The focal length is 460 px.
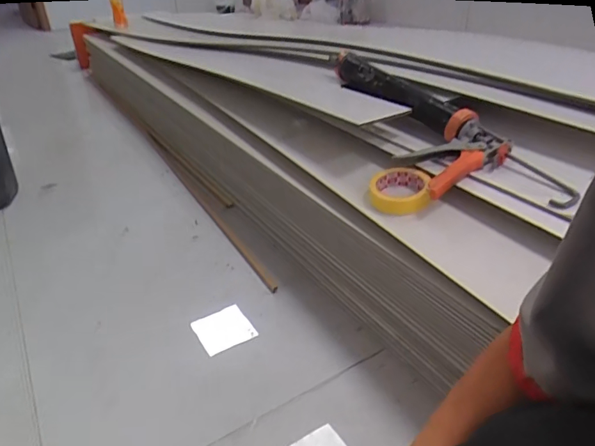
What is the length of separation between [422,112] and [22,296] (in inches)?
37.40

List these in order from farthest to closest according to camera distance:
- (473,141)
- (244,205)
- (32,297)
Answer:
(244,205), (32,297), (473,141)

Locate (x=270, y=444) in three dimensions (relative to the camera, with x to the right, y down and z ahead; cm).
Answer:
(-3.9, 32.9, 67.7)

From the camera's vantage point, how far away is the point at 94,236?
1181 millimetres

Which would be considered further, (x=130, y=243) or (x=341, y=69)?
(x=130, y=243)

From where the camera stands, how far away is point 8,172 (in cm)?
141.7

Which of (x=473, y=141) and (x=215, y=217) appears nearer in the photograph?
(x=473, y=141)

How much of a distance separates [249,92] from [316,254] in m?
0.557

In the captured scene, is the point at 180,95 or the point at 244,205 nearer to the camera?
the point at 244,205

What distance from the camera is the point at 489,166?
2.442ft

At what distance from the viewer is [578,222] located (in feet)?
1.009

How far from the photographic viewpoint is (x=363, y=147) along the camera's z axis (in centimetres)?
91.7

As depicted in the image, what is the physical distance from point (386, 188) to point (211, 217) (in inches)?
27.25

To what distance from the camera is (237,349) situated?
2.878 feet

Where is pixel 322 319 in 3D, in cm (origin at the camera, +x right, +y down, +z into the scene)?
(5.0, 19.5, 92.2)

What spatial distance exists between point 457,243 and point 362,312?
31.5cm

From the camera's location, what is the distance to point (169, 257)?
1.124 meters

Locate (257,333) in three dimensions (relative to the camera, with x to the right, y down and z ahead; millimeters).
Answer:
(-80, 221, 914)

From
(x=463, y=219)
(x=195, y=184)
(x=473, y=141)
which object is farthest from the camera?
(x=195, y=184)

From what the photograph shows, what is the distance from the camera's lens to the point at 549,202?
0.644 meters

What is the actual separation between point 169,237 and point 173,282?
0.187m

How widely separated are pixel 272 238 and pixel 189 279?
234 mm

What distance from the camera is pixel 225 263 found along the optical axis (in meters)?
1.097
